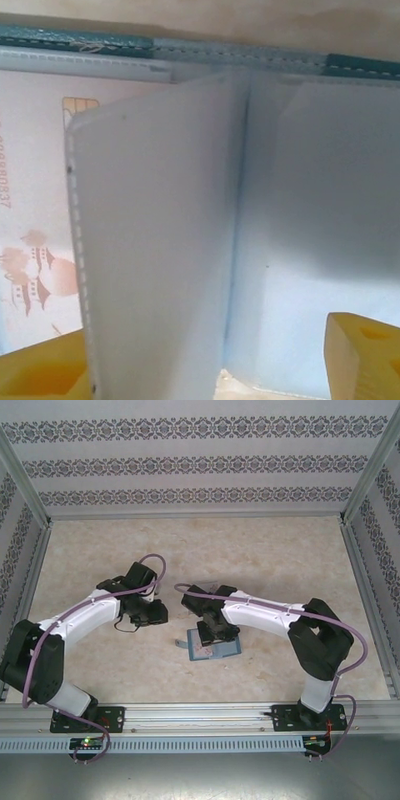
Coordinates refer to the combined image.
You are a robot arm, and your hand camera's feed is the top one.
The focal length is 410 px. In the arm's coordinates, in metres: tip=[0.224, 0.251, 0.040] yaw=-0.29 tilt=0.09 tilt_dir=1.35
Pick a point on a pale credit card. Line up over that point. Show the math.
Pale credit card: pixel (21, 237)
Where the gripper would land: (238, 272)
Gap right in the picture: about -0.058 m
Gap up in the picture: about 0.013 m
Picture right, in the arm's axes = (cos(yaw), sin(yaw)) = (cos(-0.29), sin(-0.29)) = (0.958, -0.286)
Picture up, in the arm's axes = (-sin(yaw), cos(yaw)) = (0.286, 0.958)
Move = gap right * picture right + gap up * picture up = -0.058 * (0.958, -0.286) + 0.013 * (0.286, 0.958) = (-0.052, 0.029) m
Target = tip + move = (0.224, 0.251) + (-0.052, 0.029) = (0.172, 0.280) m
Length of the move = sqrt((-0.052)^2 + 0.029^2) = 0.060 m
Already lined up (within 0.02 m)? 0.060 >= 0.02, so no
